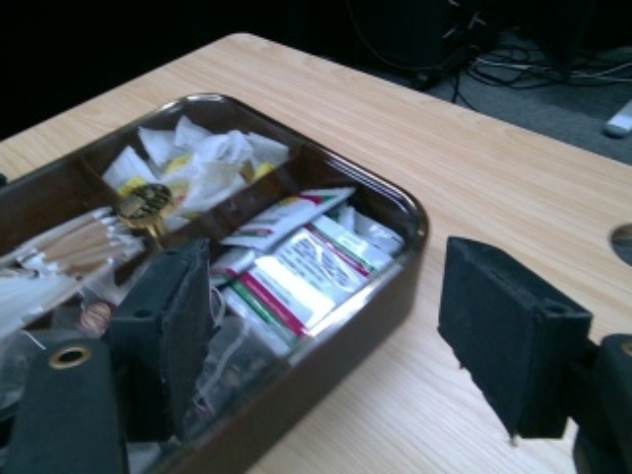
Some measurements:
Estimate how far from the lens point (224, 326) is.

0.215 m

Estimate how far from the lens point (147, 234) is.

0.267 m

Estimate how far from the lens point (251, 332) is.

0.211 m

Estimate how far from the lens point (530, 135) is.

0.405 m

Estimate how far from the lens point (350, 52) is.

1.689 m

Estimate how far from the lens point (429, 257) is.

0.314 m

